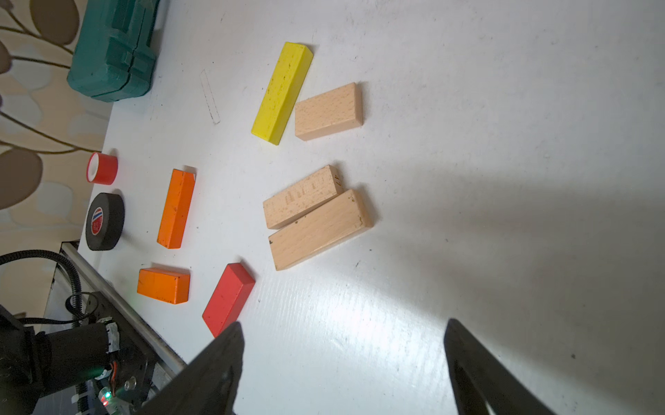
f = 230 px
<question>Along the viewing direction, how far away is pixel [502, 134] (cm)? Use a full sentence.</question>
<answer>The distance from the camera to pixel [502, 134] is 14.6cm.</answer>
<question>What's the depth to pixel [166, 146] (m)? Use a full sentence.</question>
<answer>Measured from the camera, pixel [166, 146] is 0.333m away.</answer>
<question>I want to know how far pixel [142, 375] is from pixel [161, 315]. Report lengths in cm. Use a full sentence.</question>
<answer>Pixel [161, 315] lies at a distance from pixel [142, 375] of about 6.4cm.</answer>
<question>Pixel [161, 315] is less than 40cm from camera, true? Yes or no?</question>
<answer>Yes.</answer>
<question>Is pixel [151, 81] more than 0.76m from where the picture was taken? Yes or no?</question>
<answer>No.</answer>
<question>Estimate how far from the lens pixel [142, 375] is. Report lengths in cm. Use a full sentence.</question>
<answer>The distance between the lens and pixel [142, 375] is 27.7cm.</answer>
